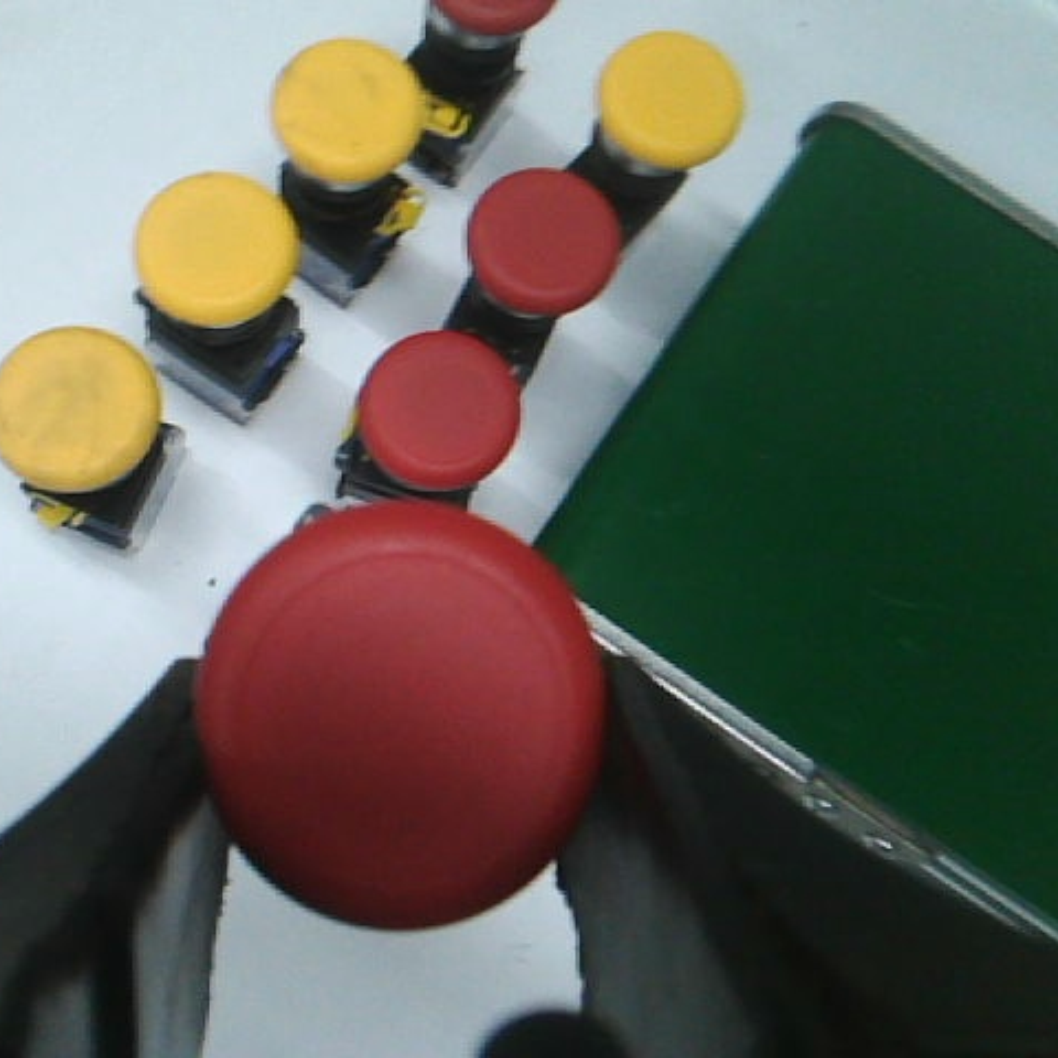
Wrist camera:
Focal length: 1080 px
Input: For my lab report, what is the width of the yellow insert at pixel (217, 236)?
Output: 0.038 m
Input: Give me the direct distance from the yellow insert at pixel (217, 236) to the larger bright yellow round button at pixel (73, 395).
Output: 0.050 m
Input: From this vantage point, how far off is the yellow insert at pixel (217, 236)?
Output: 0.254 m
